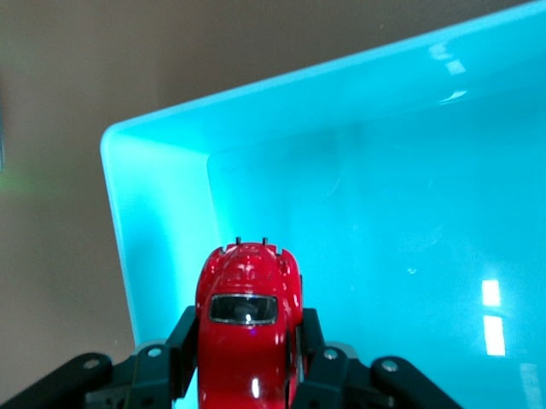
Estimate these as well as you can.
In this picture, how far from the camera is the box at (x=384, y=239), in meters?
0.233 meters.

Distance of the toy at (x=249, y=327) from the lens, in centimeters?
12.7 centimeters.

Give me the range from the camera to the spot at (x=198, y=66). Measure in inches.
10.3 inches.

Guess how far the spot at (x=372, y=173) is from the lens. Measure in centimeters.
23.1 centimeters.

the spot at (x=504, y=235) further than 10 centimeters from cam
Yes.

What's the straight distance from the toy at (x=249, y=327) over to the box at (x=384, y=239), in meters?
0.139 meters.

